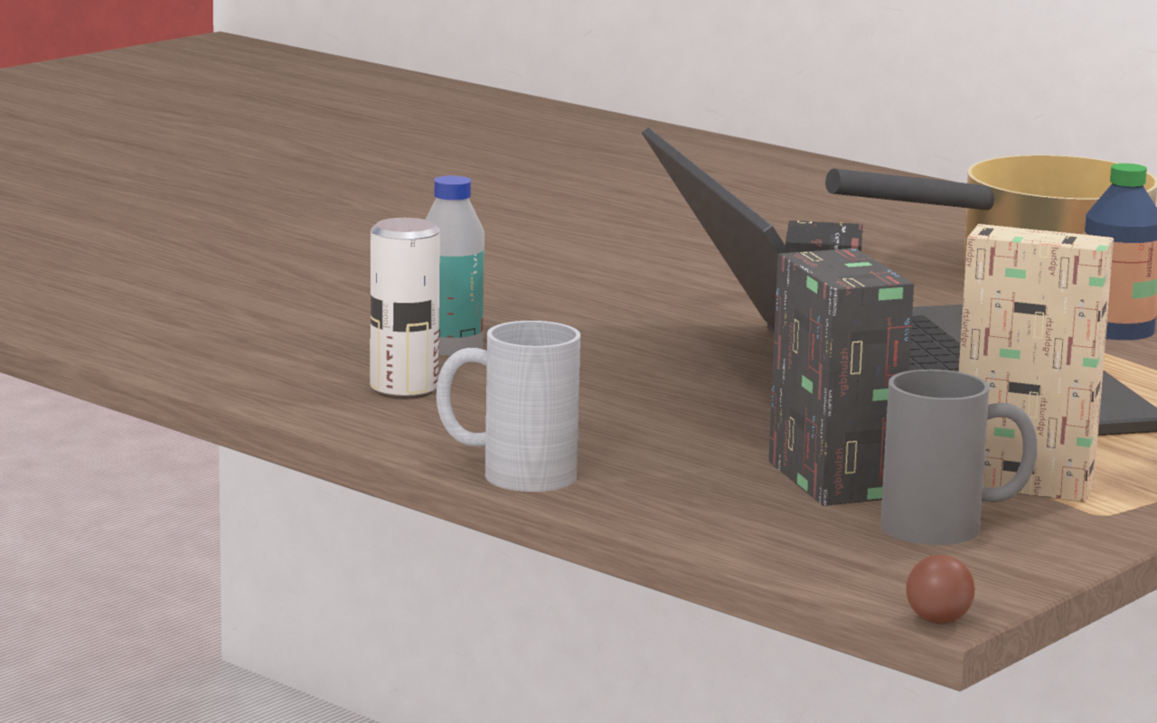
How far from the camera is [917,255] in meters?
2.730

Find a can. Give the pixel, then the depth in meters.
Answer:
(404, 307), 2.250 meters

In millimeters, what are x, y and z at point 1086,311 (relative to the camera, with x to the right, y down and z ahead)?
(354, -35, 2046)

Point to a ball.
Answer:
(940,588)

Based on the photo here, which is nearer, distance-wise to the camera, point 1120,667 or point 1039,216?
point 1039,216

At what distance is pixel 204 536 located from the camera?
441.0cm

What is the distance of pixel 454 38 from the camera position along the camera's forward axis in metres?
3.438

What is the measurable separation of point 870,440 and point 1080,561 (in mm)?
178

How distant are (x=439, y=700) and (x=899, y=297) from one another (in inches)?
69.60

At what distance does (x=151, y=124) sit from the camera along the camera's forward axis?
318.2 centimetres

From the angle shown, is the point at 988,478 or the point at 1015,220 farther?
the point at 1015,220

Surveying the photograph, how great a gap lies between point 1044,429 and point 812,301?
19.1 centimetres

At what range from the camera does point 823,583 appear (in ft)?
6.309

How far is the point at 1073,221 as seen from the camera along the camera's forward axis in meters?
2.561

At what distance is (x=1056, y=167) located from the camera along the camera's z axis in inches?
106.95

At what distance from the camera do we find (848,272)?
6.760ft

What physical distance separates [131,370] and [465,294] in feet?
0.901

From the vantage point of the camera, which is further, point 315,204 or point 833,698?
point 833,698

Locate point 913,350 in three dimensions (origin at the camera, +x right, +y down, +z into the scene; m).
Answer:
(0.273, -0.009, 2.390)
